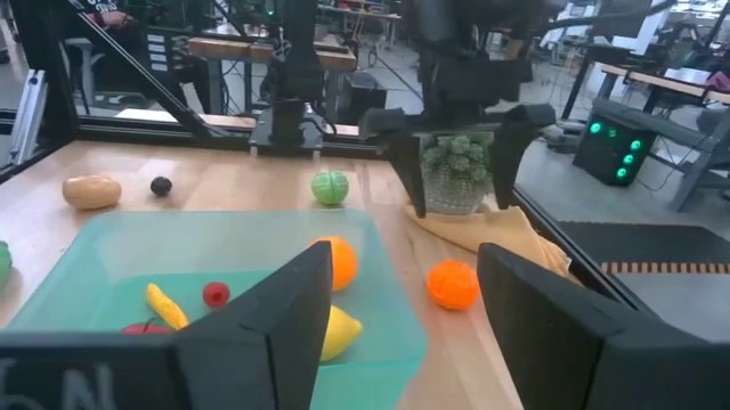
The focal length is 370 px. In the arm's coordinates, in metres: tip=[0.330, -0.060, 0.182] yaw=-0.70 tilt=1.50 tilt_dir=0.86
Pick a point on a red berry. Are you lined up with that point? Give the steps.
Red berry: pixel (217, 292)
Going straight down, the gripper lands: below the image
Offset right in the image ≈ -0.119 m
Offset up in the image ≈ 0.171 m
Image right, in the arm's axes = (cos(yaw), sin(yaw)) = (cos(-0.70), sin(-0.70)) = (0.765, -0.644)
Image up, in the arm's axes = (-sin(yaw), cos(yaw)) = (0.644, 0.765)
Move = offset right × image right + offset up × image up = -0.119 × (0.765, -0.644) + 0.171 × (0.644, 0.765) = (0.019, 0.207) m
Target = tip + move = (0.330, -0.060) + (0.019, 0.207) = (0.349, 0.147) m
Distance to move = √(0.019² + 0.207²) = 0.208 m
Lined up (within 0.02 m)? 0.208 ≥ 0.02, so no
